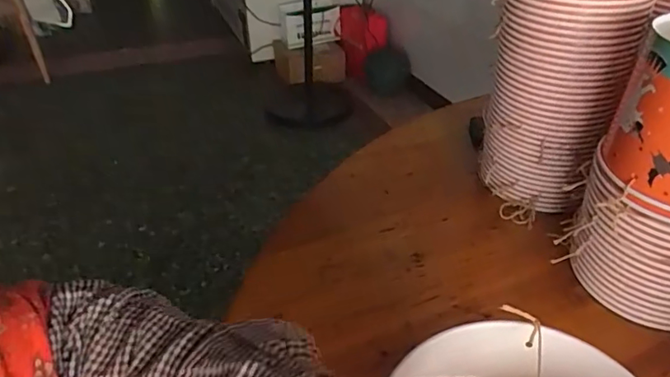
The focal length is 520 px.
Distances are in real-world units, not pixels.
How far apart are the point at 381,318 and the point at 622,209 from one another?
0.259 meters

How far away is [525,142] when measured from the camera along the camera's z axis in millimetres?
609

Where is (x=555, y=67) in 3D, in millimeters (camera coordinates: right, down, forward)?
(252, -137, 562)

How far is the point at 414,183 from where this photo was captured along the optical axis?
2.316ft

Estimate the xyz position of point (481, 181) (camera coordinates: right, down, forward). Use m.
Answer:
(0.203, -0.010, 0.703)

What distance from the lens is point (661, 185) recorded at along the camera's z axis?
1.380ft

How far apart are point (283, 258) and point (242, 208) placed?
4.295ft

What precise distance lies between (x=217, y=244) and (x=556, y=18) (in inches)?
58.60

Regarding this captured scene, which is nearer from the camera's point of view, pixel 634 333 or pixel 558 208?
pixel 634 333

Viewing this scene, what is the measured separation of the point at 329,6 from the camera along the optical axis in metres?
2.799

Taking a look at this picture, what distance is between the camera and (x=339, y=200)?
2.213 ft

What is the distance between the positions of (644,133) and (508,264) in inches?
8.37

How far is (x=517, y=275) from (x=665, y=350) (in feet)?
0.504

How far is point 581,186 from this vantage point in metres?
0.537

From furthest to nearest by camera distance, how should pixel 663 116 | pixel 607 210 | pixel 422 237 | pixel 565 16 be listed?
pixel 422 237 > pixel 565 16 > pixel 607 210 > pixel 663 116

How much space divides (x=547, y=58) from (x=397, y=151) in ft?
0.897

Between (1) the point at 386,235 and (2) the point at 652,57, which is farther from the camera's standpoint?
(1) the point at 386,235

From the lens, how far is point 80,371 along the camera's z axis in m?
0.340

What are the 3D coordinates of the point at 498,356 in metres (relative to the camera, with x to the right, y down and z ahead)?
(0.108, 0.111, 0.343)

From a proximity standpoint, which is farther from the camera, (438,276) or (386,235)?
(386,235)

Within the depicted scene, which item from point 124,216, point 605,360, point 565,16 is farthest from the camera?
point 124,216

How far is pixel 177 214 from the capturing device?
6.494 ft

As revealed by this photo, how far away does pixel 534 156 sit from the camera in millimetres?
611
